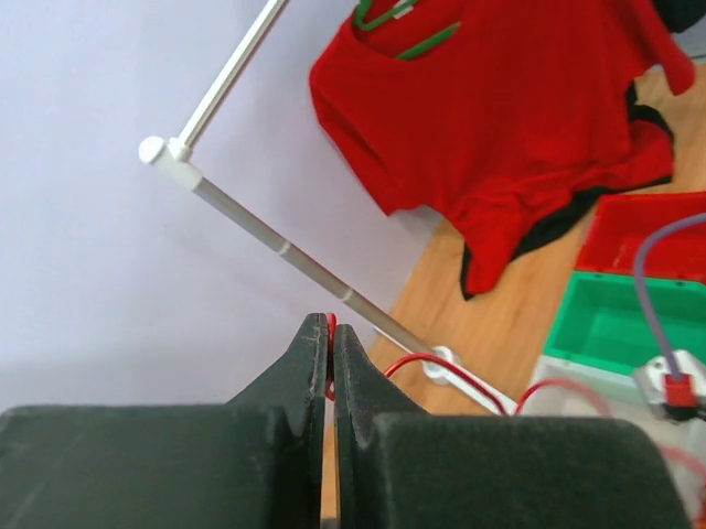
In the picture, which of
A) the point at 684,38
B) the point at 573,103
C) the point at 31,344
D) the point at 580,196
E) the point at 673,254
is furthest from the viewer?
the point at 684,38

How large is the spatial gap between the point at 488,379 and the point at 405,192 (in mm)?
350

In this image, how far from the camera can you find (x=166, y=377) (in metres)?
0.707

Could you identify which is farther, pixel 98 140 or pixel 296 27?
pixel 296 27

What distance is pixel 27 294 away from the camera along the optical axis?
0.584 m

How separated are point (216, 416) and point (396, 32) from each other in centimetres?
70.5

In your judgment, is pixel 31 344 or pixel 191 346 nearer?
pixel 31 344

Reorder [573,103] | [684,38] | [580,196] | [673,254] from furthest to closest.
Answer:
[684,38] → [580,196] → [573,103] → [673,254]

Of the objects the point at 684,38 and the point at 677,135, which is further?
the point at 684,38

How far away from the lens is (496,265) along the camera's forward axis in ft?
2.616

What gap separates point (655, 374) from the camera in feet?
1.232

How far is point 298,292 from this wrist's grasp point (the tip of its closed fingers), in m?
0.677

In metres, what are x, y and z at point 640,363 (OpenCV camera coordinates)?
(0.353, 0.122, 0.595)

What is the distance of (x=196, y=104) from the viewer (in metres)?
0.672

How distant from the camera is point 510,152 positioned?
0.811 metres

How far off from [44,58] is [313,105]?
37.0 cm

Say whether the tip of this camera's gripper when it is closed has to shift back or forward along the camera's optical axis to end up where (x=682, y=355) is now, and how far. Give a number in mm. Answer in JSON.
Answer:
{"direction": "forward", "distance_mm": 219}

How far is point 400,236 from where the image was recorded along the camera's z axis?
3.059ft

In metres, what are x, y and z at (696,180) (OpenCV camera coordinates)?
(0.472, -0.116, 0.670)

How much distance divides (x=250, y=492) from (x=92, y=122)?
0.688 metres

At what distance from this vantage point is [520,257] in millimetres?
804

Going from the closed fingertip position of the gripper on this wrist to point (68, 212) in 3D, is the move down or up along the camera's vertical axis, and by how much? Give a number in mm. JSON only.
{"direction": "up", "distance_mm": 88}

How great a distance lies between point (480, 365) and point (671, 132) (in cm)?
45.2

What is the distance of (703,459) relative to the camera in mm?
481

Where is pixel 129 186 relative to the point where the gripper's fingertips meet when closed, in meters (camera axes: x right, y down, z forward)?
(-0.299, -0.126, 0.488)

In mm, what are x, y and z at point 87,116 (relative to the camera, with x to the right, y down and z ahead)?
(-342, -191, 596)

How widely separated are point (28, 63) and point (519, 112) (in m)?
0.673
